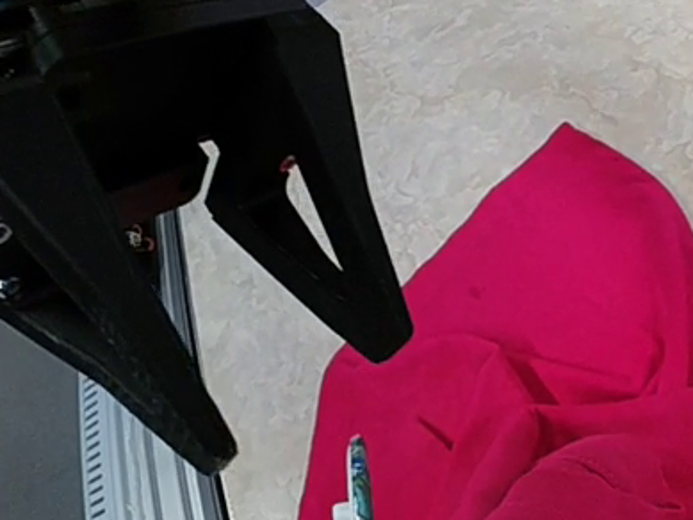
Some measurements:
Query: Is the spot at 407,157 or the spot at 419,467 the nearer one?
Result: the spot at 419,467
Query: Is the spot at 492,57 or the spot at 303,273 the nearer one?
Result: the spot at 303,273
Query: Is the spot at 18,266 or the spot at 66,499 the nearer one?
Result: the spot at 18,266
